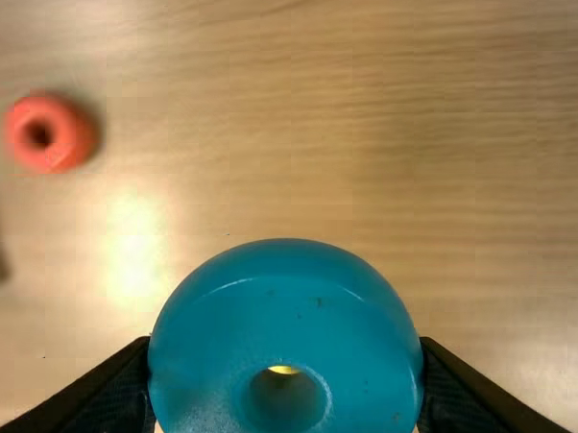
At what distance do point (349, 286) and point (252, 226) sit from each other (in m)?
0.156

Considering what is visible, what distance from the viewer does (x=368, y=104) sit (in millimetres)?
212

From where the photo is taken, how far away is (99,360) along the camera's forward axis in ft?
0.823

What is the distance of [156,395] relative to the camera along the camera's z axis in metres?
0.081

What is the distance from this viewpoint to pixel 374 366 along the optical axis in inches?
3.06

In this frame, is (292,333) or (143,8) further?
(143,8)

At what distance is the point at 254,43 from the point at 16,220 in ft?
0.602

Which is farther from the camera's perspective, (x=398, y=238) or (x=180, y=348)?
(x=398, y=238)

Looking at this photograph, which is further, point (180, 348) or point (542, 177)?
point (542, 177)

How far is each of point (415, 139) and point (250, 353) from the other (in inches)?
6.92

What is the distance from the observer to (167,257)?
0.768 ft

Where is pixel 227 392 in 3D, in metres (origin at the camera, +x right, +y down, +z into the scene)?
(-0.013, 0.038, 0.079)

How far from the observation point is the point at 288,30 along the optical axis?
0.205 metres

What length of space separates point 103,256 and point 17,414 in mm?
143

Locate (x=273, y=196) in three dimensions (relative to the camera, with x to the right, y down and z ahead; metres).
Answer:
(-0.010, -0.012, 0.224)

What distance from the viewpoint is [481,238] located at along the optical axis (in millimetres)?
227

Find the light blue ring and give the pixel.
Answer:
[292, 306]

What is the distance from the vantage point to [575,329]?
0.784ft
